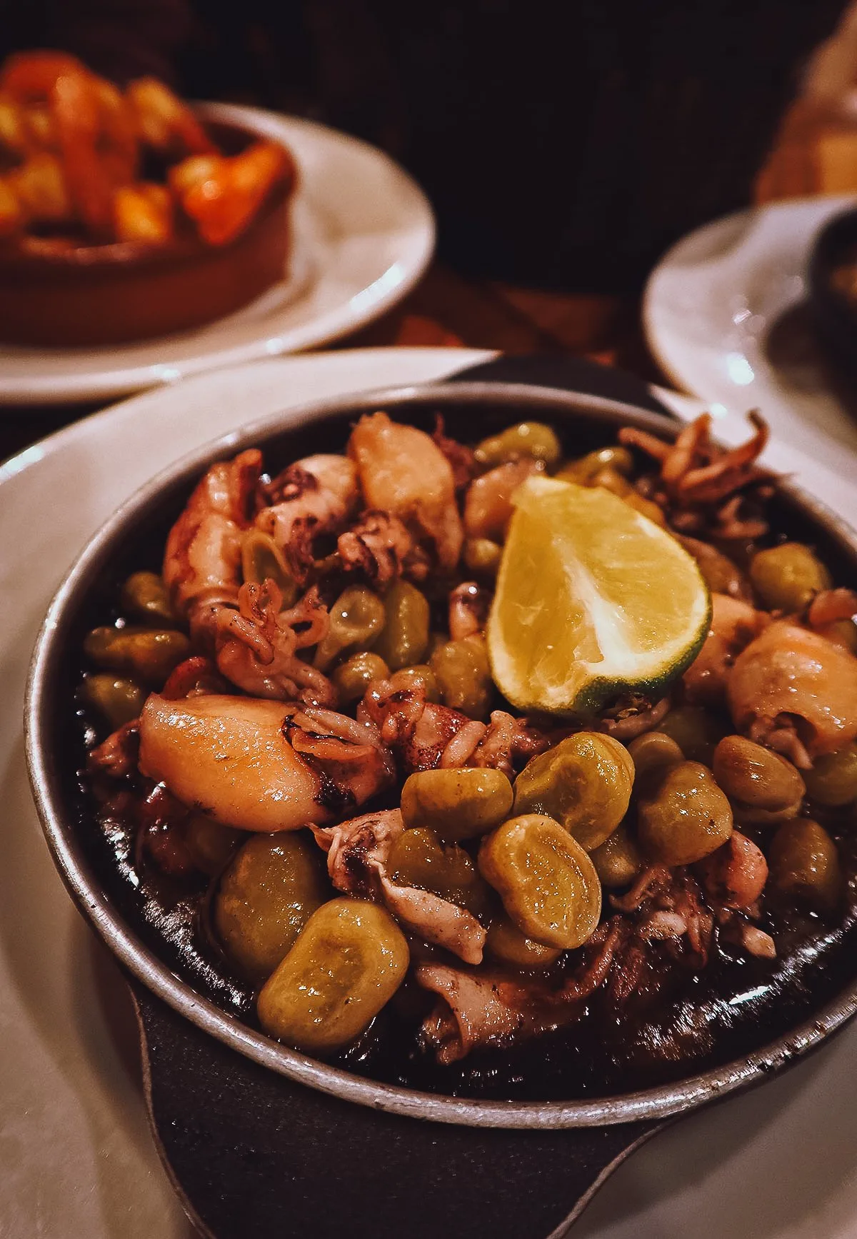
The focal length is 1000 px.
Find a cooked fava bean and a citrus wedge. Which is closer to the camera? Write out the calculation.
Cooked fava bean: at (335, 977), depth ≈ 13.8 cm
Citrus wedge: at (591, 601), depth ≈ 16.7 cm
Depths: 13.8 < 16.7
Closer: cooked fava bean
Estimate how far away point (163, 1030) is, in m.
0.138
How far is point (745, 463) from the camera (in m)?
0.203
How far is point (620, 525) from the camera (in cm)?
18.2
